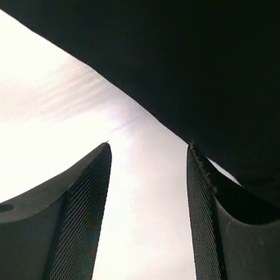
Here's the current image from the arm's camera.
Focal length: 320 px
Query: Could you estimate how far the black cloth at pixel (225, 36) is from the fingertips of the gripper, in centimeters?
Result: 7.2
